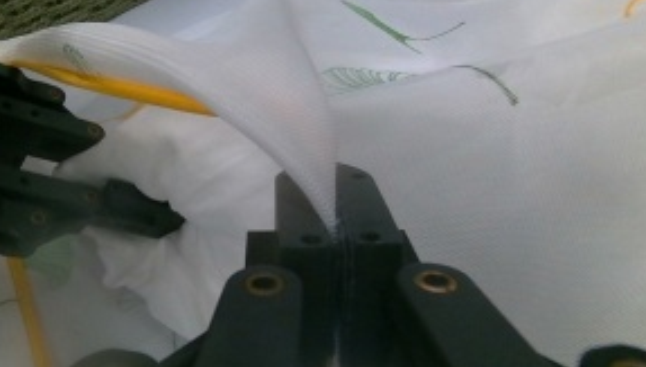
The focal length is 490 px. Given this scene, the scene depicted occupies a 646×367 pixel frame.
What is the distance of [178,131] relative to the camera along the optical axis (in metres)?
0.178

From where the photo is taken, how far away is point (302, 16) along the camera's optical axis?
0.342 meters

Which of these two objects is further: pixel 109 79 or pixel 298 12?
pixel 298 12

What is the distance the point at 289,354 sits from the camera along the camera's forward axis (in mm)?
57

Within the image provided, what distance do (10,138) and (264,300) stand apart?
6.47 inches

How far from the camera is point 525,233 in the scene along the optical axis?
20.3 cm

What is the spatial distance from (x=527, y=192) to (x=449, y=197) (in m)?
0.032

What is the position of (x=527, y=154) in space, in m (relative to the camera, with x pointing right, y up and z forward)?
(0.086, 0.012, 0.215)

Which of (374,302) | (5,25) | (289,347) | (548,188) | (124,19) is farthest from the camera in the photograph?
(124,19)

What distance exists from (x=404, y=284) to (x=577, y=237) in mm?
158

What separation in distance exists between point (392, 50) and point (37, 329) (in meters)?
0.252

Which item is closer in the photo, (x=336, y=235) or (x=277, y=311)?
(x=277, y=311)

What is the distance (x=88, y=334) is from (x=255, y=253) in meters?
0.157

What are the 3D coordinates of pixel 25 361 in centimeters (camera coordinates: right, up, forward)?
(-12.5, -7.5, 19.5)

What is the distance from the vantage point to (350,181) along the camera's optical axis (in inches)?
4.09

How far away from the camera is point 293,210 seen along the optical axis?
0.091 metres

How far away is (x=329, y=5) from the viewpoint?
0.350 m

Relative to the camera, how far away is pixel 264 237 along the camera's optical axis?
0.287 ft

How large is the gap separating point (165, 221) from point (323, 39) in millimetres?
186

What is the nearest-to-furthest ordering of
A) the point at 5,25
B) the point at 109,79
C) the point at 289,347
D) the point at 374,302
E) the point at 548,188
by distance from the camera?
the point at 289,347
the point at 374,302
the point at 109,79
the point at 548,188
the point at 5,25

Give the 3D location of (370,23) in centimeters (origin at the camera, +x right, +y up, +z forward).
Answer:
(3.2, 10.9, 33.7)

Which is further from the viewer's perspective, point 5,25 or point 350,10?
point 350,10

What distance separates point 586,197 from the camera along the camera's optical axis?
20.8 cm
